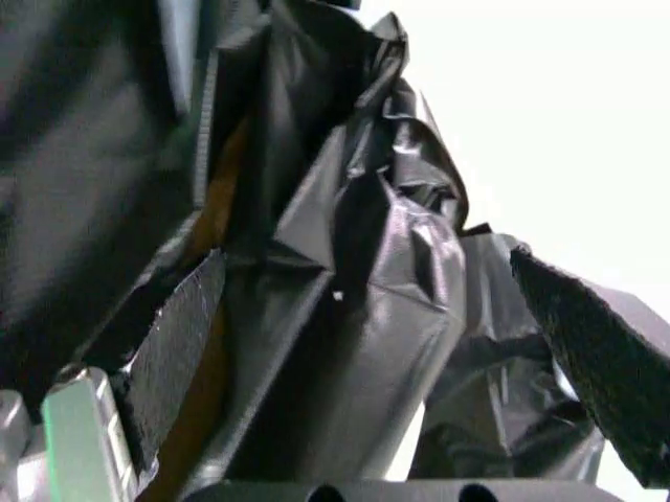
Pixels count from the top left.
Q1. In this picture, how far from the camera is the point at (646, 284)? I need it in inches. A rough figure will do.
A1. 16

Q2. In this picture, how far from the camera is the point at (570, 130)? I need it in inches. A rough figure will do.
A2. 19

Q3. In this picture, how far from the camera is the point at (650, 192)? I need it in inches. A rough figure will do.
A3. 17

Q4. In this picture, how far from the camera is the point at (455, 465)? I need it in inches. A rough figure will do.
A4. 15

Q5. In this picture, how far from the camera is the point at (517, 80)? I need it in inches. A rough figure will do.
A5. 21

